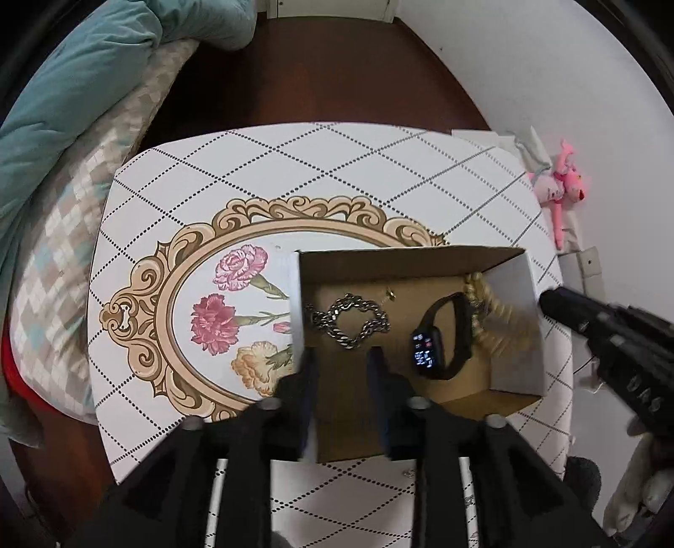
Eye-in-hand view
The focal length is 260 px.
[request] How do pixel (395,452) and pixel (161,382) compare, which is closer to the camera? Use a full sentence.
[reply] Of pixel (395,452) and pixel (161,382), the shallower in depth is pixel (395,452).
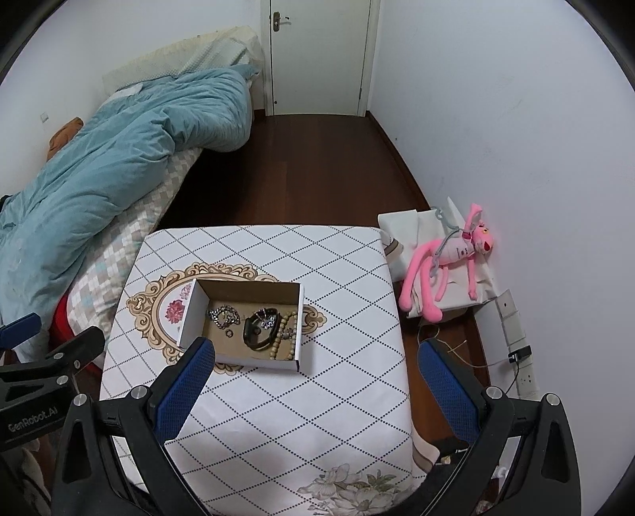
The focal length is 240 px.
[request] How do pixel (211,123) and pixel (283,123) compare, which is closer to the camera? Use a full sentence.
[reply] Of pixel (211,123) and pixel (283,123), the shallower in depth is pixel (211,123).
